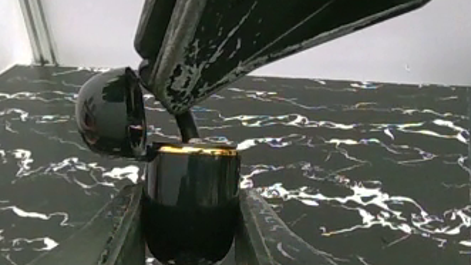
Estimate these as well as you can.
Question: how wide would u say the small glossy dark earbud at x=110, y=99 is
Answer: Approx. 1.6 cm

